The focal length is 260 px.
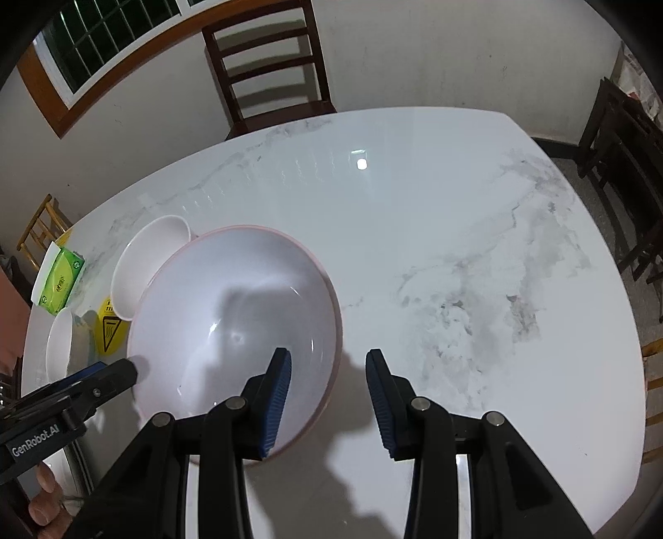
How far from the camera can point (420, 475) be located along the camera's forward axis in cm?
4.6

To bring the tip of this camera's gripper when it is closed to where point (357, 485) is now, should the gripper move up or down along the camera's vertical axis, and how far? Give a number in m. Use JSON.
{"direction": "down", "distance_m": 0.113}

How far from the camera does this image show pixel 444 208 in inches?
9.56

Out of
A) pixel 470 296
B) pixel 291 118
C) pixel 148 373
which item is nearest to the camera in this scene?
pixel 148 373

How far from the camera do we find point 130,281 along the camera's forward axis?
219 mm

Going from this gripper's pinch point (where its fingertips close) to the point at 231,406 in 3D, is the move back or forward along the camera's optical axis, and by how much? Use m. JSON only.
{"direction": "back", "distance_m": 0.057}

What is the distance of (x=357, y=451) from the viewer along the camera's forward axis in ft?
0.531

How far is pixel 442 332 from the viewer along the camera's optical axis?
0.190 meters

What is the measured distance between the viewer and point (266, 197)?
290mm

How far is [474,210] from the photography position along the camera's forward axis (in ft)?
0.776

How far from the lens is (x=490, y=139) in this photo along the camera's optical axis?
29.1 centimetres

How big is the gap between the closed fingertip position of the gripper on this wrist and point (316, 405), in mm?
28

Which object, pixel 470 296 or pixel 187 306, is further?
pixel 470 296

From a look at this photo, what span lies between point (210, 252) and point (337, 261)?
0.114m

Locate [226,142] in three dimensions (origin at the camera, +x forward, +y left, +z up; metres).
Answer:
(0.382, 0.182, 0.261)

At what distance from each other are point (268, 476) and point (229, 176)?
368 mm

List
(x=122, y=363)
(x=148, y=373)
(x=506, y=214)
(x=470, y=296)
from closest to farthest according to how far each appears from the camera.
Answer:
(x=122, y=363) → (x=148, y=373) → (x=470, y=296) → (x=506, y=214)

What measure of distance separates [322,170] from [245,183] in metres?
0.105

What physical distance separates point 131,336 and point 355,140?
1.153 feet

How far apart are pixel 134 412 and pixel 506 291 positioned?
40.3 centimetres

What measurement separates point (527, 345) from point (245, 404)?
22.4cm

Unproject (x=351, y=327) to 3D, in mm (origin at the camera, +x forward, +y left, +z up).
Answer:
(206, -20, -33)

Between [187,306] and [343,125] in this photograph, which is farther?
[343,125]

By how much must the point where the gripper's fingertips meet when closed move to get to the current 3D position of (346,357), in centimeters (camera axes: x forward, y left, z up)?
(6.7, -1.4, -1.9)

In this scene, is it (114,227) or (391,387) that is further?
(114,227)

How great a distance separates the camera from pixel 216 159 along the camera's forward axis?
360mm

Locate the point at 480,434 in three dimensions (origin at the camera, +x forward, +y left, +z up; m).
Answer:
(0.060, -0.049, -0.047)
